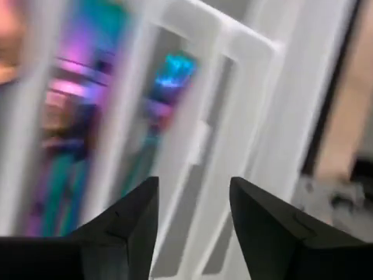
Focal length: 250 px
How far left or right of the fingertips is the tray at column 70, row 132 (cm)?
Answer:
Left: 8.7 cm
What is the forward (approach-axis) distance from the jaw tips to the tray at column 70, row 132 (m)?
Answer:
0.084 m
